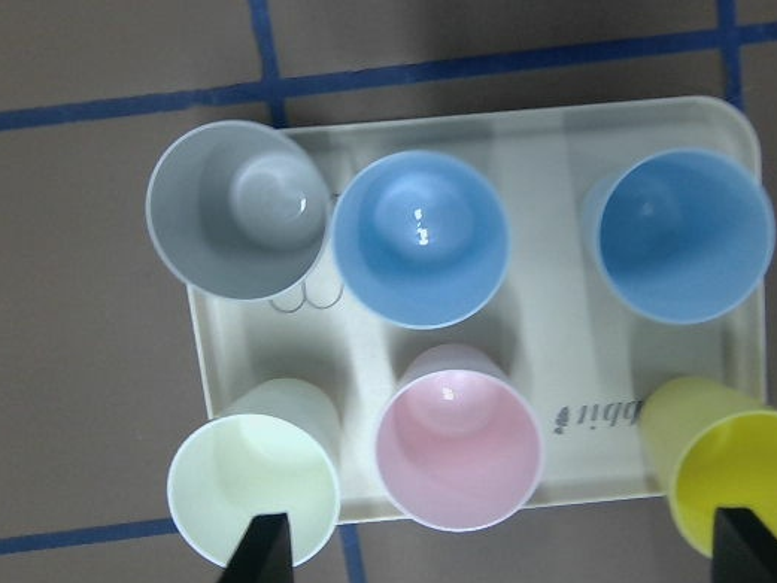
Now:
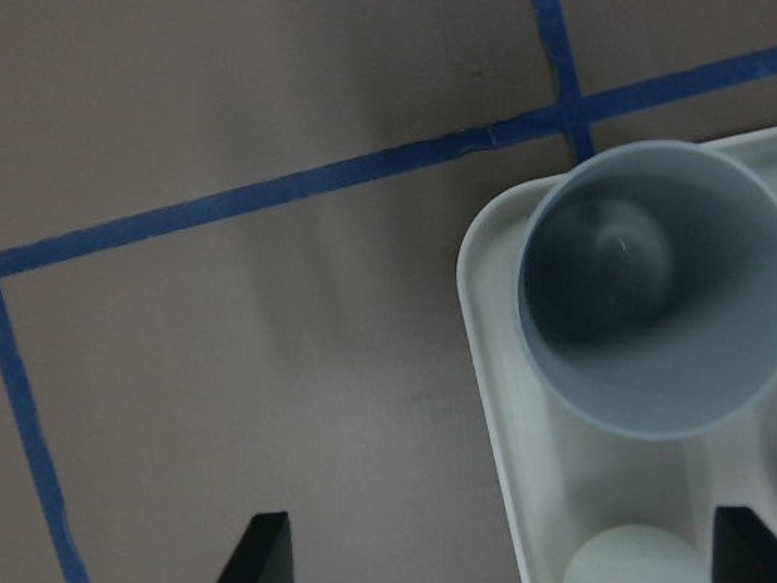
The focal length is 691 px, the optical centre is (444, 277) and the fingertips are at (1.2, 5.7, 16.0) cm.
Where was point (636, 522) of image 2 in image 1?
[298, 378]
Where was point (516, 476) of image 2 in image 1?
[212, 339]
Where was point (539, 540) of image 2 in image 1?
[226, 382]
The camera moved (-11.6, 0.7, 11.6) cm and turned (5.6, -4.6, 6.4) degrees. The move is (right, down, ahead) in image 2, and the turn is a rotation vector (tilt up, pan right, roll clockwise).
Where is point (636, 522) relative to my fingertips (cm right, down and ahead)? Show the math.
Same point in image 1: (298, 378)
Lens distortion: small
Without the rotation = (298, 378) rotated by (-5.6, 4.6, -6.4) degrees = (369, 459)
Parallax in x = 369 - 636 = -267 px
Pixels from centre = 369 - 444 = -75 px
Depth = (focal length · move right - pixels from centre · move ahead) / parallax = (691 · (-11.6) - (-75) · 11.6) / (-267) = (-8015.6 - (-870)) / (-267) = -7145.6 / (-267) = 26.8 cm
Right of the camera = (x - centre x) · depth / focal length = (636 - 444) · 26.8 / 691 = 7.4 cm
Down from the camera = (y - centre y) · depth / focal length = (522 - 277) · 26.8 / 691 = 9.5 cm
Offset = (right, down, depth) - fingertips = (7.4, 9.5, 26.8) - (1.2, 5.7, 16.0) = (6.2, 3.8, 10.8) cm
Between the fingers? no
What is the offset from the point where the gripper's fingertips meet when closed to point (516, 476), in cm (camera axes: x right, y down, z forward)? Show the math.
Same point in image 1: (212, 339)
Lens distortion: small
Without the rotation = (212, 339) rotated by (-5.6, 4.6, -6.4) degrees = (281, 428)
Parallax in x = 281 - 516 = -235 px
Pixels from centre = 281 - 444 = -163 px
Depth = (focal length · move right - pixels from centre · move ahead) / parallax = (691 · (-11.6) - (-163) · 11.6) / (-235) = (-8015.6 - (-1890.8)) / (-235) = -6124.8 / (-235) = 26.1 cm
Right of the camera = (x - centre x) · depth / focal length = (516 - 444) · 26.1 / 691 = 2.7 cm
Down from the camera = (y - centre y) · depth / focal length = (476 - 277) · 26.1 / 691 = 7.5 cm
Offset = (right, down, depth) - fingertips = (2.7, 7.5, 26.1) - (1.2, 5.7, 16.0) = (1.5, 1.8, 10.1) cm
Between the fingers? no
